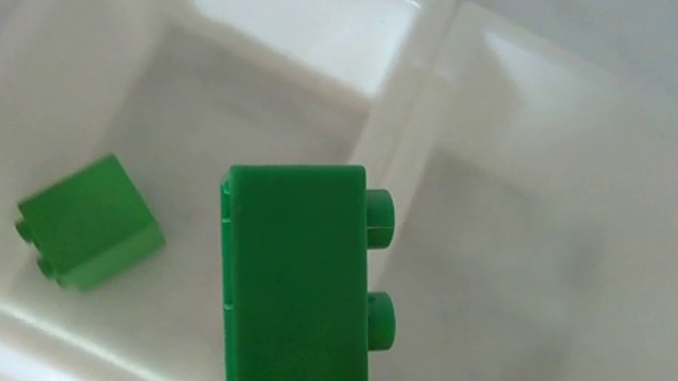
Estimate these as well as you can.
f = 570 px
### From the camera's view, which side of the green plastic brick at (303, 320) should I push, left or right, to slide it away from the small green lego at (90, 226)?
left

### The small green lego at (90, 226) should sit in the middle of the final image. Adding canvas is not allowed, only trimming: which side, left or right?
right

